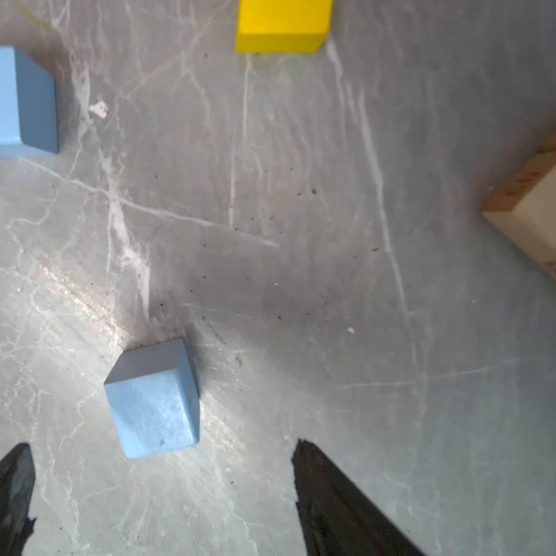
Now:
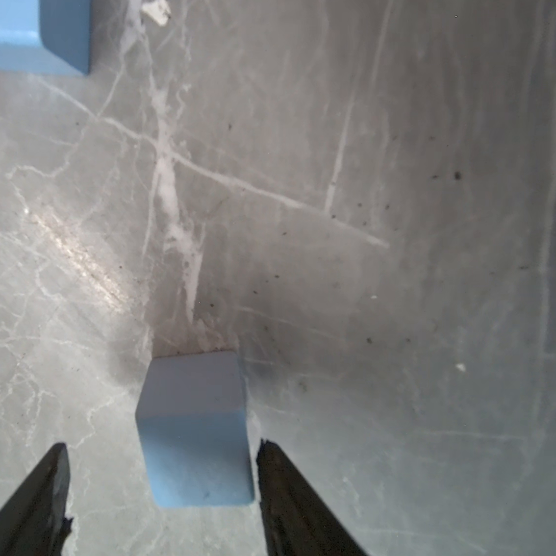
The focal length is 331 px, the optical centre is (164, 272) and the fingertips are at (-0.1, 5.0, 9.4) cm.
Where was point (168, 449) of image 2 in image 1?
[129, 408]
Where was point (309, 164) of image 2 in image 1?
[213, 195]
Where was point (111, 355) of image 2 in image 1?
[91, 354]
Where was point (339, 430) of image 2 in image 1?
[272, 394]
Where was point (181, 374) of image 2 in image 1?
[142, 359]
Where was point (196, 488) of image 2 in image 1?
[154, 437]
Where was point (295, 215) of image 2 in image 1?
[210, 231]
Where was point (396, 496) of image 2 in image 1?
[329, 446]
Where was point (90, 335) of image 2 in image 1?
[74, 340]
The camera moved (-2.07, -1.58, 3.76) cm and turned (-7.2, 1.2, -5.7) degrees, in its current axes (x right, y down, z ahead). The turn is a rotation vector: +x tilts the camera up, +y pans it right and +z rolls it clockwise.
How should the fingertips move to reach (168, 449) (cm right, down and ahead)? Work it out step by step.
In image 1: (129, 408)
Lens distortion: small
With the camera's turn undone = (129, 408) rotated by (7.2, -1.2, 5.7) degrees = (113, 358)
Disparity in y = 358 - 449 = -91 px
Pixels from centre = 358 - 272 = 86 px
Depth = (focal length * move down - pixels from centre * move ahead) / disparity = (331 * (-1.58) - 86 * 3.76) / (-91) = (-522.98 - 323.36) / (-91) = -846.34 / (-91) = 9.3 cm
Right of the camera ~ 0.1 cm
Down from the camera ~ 4.7 cm
From the fingertips = (right, down, depth) - fingertips = (0.1, 4.7, 9.3) - (-0.1, 5.0, 9.4) = (0.2, -0.3, -0.1) cm
Would the fingertips close on that exact spot? yes
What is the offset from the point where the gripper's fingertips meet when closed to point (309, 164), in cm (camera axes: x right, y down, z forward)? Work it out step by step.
In image 1: (213, 195)
Lens distortion: small
With the camera's turn undone = (213, 195) rotated by (7.2, -1.2, 5.7) degrees = (217, 155)
Disparity in x = 217 - 309 = -92 px
Pixels from centre = 217 - 164 = 53 px
Depth = (focal length * move right - pixels from centre * move ahead) / disparity = (331 * (-2.07) - 53 * 3.76) / (-92) = (-685.17 - 199.28) / (-92) = -884.45 / (-92) = 9.6 cm
Right of the camera ~ 4.2 cm
Down from the camera ~ -2.9 cm
From the fingertips = (right, down, depth) - fingertips = (4.2, -2.9, 9.6) - (-0.1, 5.0, 9.4) = (4.3, -7.9, 0.2) cm
Would the fingertips close on that exact spot? no
